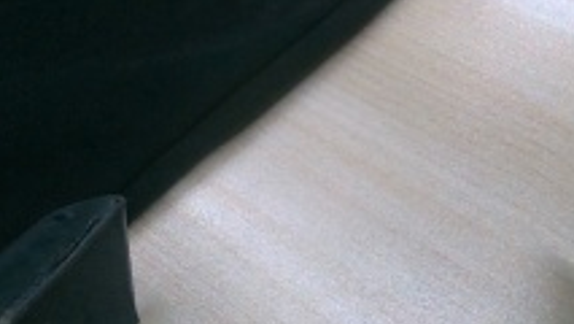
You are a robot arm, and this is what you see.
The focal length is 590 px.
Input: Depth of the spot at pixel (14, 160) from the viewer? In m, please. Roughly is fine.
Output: 0.12 m.
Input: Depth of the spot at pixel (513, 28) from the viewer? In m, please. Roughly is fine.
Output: 0.14 m.
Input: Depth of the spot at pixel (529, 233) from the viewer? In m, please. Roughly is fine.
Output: 0.11 m.
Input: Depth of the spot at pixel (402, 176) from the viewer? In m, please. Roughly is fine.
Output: 0.12 m.
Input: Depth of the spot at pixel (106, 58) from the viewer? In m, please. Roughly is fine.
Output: 0.14 m.
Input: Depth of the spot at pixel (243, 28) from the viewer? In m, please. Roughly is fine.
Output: 0.14 m.
